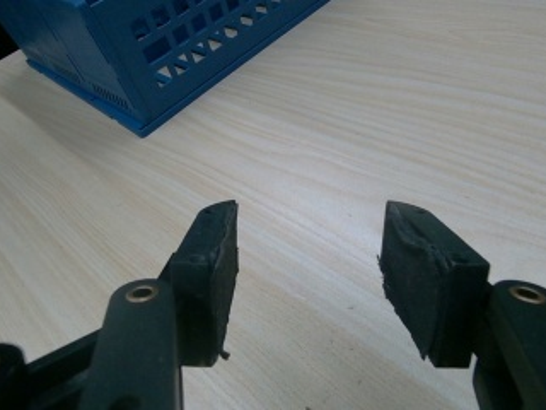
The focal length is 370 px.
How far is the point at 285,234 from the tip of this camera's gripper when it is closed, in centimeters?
8.2

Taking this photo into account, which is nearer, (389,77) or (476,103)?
(476,103)

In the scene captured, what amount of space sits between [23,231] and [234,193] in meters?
0.14

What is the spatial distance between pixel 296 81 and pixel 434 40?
0.11m

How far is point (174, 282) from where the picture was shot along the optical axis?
0.07 meters

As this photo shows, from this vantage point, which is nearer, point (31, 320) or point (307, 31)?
point (31, 320)

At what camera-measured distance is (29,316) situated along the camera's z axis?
0.637 ft

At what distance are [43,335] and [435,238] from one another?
19.3 centimetres

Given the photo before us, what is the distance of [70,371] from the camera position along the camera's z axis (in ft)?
0.21

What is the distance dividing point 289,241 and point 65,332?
0.12 meters

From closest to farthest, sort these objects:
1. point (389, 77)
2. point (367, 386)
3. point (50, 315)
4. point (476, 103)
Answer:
point (367, 386)
point (50, 315)
point (476, 103)
point (389, 77)

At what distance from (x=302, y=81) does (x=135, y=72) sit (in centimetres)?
12.0

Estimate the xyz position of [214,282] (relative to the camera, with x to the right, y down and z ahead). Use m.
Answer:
(-0.011, 0.015, 0.072)

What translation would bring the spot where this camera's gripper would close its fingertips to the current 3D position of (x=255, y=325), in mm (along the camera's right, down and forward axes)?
(-18, 48, 54)

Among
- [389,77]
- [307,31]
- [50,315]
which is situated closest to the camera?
[50,315]

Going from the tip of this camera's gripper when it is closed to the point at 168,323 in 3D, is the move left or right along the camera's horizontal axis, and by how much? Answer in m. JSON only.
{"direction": "left", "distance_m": 0.027}

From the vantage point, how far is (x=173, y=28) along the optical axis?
0.26 m

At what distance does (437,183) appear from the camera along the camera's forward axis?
0.20 metres

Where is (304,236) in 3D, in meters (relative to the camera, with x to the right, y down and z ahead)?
(0.016, 0.016, 0.191)

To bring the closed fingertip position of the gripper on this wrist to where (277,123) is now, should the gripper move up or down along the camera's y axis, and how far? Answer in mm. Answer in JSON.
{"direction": "up", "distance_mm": 62}

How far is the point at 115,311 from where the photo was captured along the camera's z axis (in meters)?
0.06

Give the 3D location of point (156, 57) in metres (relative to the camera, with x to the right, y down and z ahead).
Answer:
(-0.085, -0.107, 0.269)

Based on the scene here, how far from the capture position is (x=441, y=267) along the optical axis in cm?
6.9

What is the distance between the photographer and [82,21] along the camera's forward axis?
0.732 feet

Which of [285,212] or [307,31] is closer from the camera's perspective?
[285,212]

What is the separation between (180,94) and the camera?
28.7 centimetres

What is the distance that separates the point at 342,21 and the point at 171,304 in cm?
32.8
